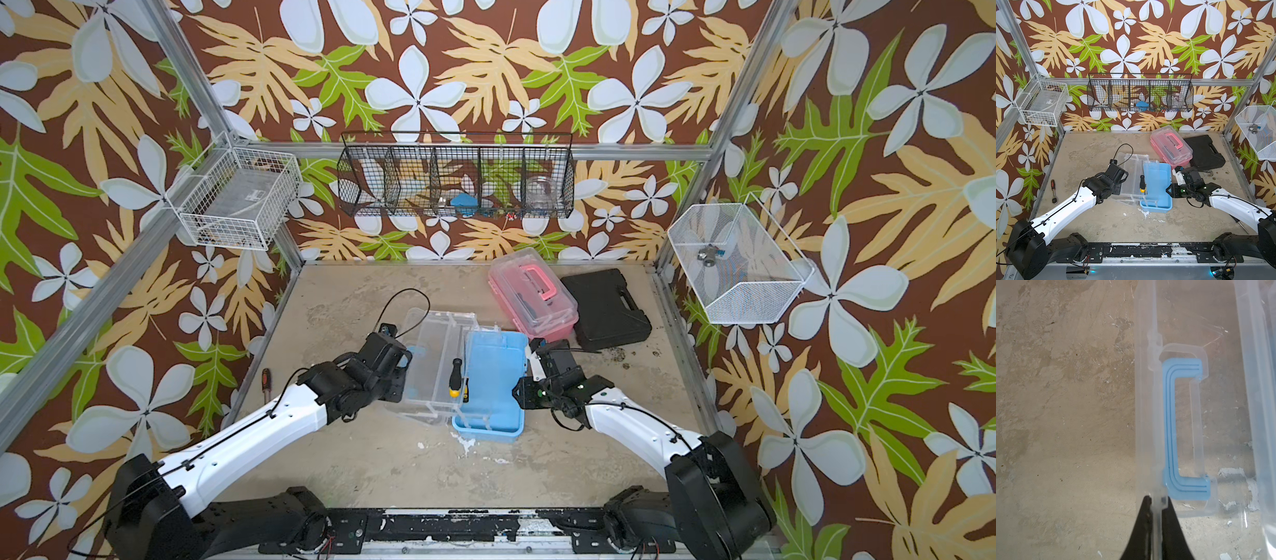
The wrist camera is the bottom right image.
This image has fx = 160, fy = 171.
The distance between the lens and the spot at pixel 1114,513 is 227 mm.
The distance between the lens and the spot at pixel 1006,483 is 273 mm.
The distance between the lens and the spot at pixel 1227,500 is 193 mm.
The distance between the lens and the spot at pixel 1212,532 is 194 mm.
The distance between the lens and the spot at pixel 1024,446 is 274 mm.
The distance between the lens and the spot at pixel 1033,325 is 303 mm.
